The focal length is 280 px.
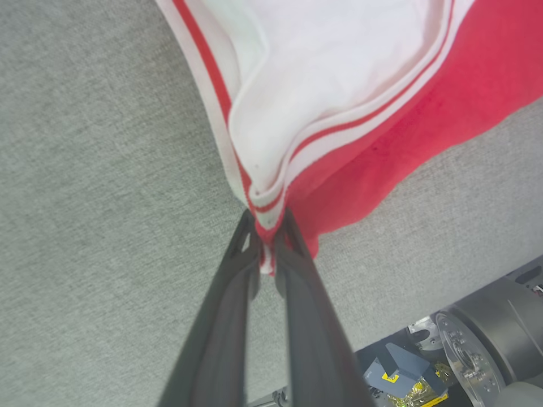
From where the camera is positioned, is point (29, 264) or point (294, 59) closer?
point (294, 59)

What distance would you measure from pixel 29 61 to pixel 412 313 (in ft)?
0.76

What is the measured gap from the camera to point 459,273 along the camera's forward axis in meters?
0.17

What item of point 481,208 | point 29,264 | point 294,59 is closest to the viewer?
point 294,59

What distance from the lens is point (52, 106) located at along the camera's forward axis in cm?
10.4

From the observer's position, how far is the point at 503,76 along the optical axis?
0.12 meters

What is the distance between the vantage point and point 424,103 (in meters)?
0.12

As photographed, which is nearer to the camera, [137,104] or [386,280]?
[137,104]

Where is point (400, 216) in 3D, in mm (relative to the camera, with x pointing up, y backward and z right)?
(-7, -144, 67)

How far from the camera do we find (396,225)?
0.15 m

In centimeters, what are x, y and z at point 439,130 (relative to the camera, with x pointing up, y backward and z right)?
(3.4, -12.6, 7.8)

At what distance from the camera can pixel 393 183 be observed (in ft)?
0.44

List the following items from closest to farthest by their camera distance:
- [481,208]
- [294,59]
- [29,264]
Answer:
[294,59] → [29,264] → [481,208]

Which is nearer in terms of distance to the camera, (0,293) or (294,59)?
(294,59)

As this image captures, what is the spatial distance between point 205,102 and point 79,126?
0.163 ft

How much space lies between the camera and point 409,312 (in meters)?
0.17

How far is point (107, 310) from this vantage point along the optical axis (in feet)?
0.45

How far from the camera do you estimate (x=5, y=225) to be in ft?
0.38

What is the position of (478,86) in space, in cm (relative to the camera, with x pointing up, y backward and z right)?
(5.3, -12.0, 9.3)

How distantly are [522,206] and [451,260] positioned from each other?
0.05 metres

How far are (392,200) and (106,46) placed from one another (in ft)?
0.46

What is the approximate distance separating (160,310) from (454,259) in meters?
0.17

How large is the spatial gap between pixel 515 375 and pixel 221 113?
42.3 centimetres
